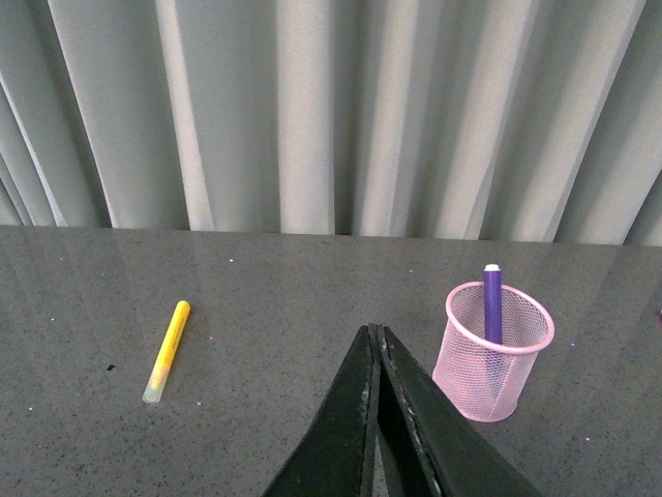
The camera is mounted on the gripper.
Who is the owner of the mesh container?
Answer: The photo does not reveal the owner.
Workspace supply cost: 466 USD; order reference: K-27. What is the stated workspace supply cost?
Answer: The stated workspace supply cost is 466 USD.
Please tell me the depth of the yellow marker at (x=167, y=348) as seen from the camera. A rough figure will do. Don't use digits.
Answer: forty-two centimetres
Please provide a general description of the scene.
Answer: A yellow marker-like object lies on a dark speckled surface, and a pink mesh cup holding a purple marker-like object stands to the right. Dark, pointed gripper fingers extend into view from the bottom. A pale grey curtain hangs in the background.
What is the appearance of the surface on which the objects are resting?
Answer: The objects are resting on a dark grey, speckled surface.
